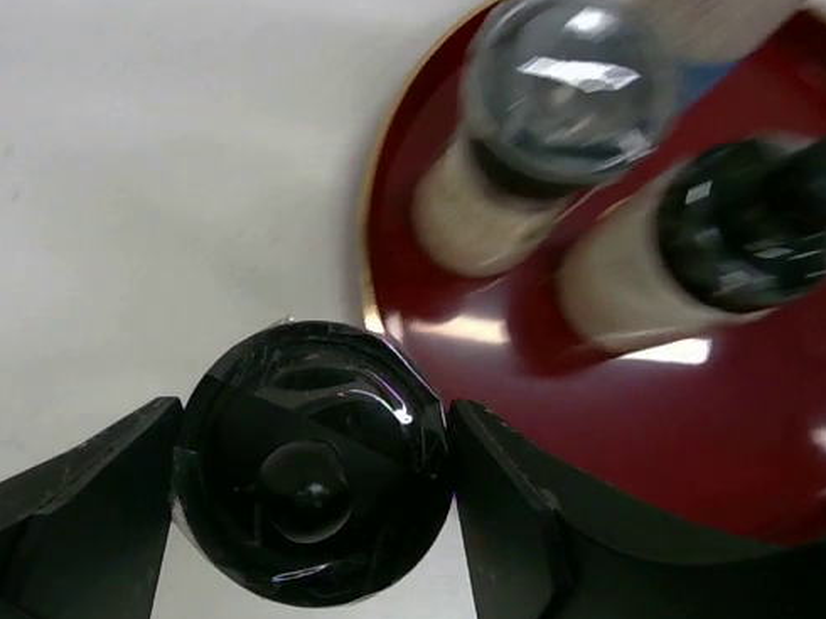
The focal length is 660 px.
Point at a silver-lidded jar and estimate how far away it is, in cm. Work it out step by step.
Position in the image: (568, 80)
Edge pixels: (469, 58), (580, 190)
Apparent size = √((580 − 469)² + (190 − 58)²) = 172 px
True size ≈ 5.2 cm
Distance = focal length × true size ÷ apparent size = 660 × 5.2 ÷ 172 = 20.0 cm
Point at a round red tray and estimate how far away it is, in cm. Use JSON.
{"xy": [747, 429], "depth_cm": 31.7}
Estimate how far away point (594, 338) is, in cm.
31.0
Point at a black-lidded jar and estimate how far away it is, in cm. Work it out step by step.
Position in the image: (744, 230)
Edge pixels: (688, 165), (761, 312)
Apparent size = √((761 − 688)² + (312 − 165)²) = 164 px
True size ≈ 5.6 cm
Distance = focal length × true size ÷ apparent size = 660 × 5.6 ÷ 164 = 22.5 cm
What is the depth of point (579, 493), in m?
0.090
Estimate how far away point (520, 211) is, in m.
0.246
